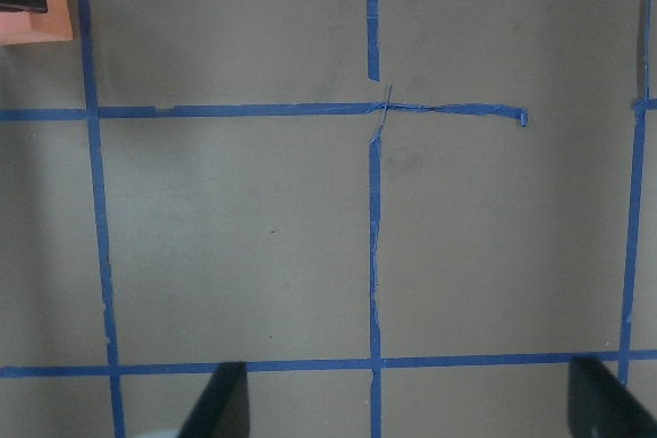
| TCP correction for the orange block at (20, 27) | 26.4 cm to the left and 14.6 cm up |
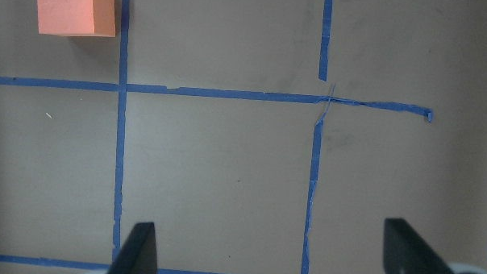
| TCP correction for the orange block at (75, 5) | 18.6 cm to the left and 12.7 cm up |
